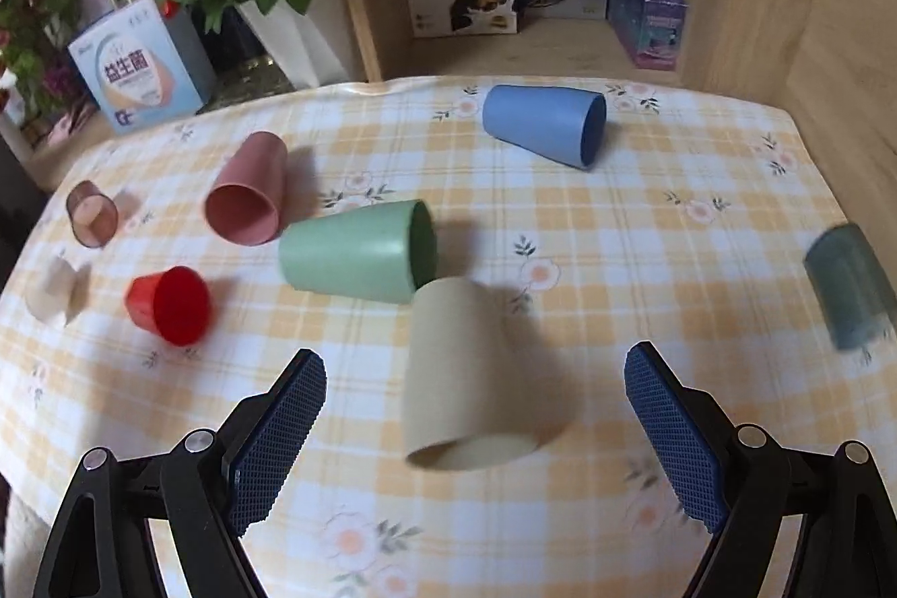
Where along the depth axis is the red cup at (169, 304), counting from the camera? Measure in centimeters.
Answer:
26.6 cm or so.
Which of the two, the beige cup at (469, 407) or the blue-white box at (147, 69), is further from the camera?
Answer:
The blue-white box is farther.
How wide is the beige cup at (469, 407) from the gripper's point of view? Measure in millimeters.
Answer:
61 mm
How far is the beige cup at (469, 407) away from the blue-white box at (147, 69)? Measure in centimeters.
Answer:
Roughly 74.5 cm in a straight line.
